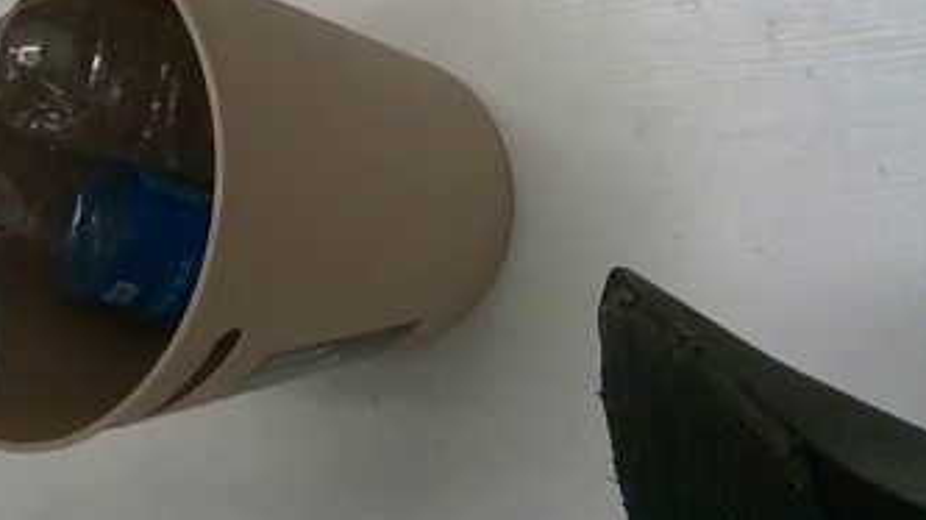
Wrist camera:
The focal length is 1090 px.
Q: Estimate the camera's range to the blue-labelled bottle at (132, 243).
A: 45.7 cm
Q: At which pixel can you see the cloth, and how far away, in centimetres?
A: I don't see any cloth in this image.
